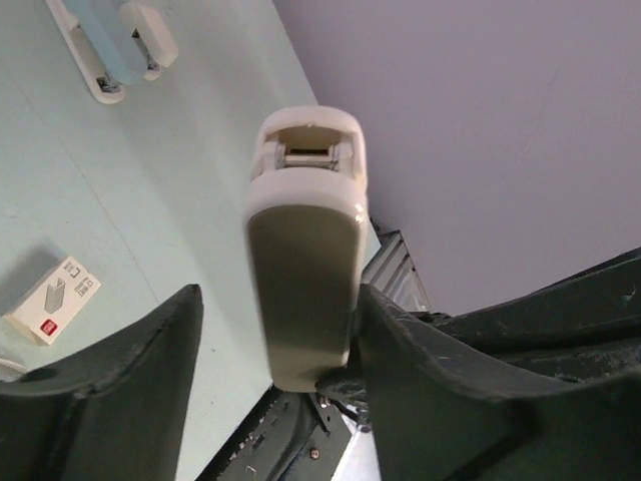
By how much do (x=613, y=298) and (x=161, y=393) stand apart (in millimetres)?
151

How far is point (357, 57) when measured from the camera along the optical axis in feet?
2.302

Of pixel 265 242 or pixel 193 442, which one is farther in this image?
pixel 193 442

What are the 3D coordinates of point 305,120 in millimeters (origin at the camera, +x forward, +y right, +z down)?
(104, -4, -29)

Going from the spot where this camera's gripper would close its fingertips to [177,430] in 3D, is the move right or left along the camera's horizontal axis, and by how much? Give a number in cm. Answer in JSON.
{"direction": "left", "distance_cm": 2.3}

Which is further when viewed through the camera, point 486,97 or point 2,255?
point 486,97

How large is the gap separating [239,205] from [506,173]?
1.432 feet

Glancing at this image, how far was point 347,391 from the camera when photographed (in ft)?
0.491

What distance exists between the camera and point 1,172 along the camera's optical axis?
27.2 cm

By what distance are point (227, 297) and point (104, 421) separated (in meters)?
0.356

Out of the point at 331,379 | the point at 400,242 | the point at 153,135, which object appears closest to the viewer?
the point at 331,379

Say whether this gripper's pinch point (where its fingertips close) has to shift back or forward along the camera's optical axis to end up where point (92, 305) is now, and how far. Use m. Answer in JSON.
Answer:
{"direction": "forward", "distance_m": 0.153}

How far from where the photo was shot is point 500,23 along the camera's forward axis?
60.9cm

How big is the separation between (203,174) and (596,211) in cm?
56.6

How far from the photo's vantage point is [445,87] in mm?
669

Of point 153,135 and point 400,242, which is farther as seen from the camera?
point 400,242

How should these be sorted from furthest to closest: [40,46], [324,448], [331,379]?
[324,448] → [40,46] → [331,379]

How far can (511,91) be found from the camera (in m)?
0.637

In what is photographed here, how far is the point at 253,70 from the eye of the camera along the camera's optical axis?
21.86 inches

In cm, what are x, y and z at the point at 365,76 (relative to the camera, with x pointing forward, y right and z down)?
(70.9, 7.1, -26.7)

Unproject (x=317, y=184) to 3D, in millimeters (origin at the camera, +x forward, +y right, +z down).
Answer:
(91, -1, -12)

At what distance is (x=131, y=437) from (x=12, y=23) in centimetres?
36.2

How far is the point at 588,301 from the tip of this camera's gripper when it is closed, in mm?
109

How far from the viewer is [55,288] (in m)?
0.267

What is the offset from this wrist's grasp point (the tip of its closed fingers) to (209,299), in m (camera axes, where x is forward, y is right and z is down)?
(0.247, -0.089, 0.037)

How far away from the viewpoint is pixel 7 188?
0.894 ft

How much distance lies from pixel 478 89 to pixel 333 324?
624 millimetres
